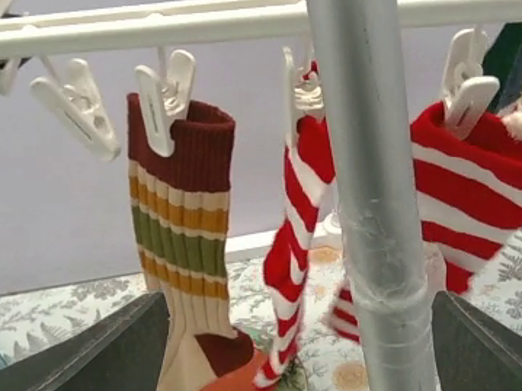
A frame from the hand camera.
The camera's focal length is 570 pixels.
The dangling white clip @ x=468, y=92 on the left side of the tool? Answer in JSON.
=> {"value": false}
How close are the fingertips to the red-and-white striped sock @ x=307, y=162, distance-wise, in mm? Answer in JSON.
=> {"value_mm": 139}
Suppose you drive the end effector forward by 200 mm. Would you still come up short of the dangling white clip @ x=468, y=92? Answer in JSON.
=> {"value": false}
